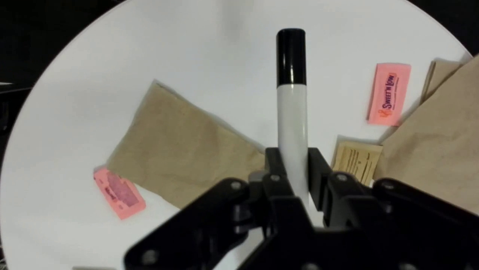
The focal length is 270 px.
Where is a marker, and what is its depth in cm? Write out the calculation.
Position in the image: (290, 36)
Endpoints: (278, 118), (307, 117)
Size in pixels = √((307 - 278)² + (118 - 117)²) = 29 px
Physical size ≈ 1.8 cm
Distance = focal length · physical size / size in pixels = 270 · 1.8 / 29 = 16.8 cm
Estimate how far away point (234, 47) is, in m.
0.262
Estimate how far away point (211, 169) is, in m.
0.291
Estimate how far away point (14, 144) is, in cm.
28.4
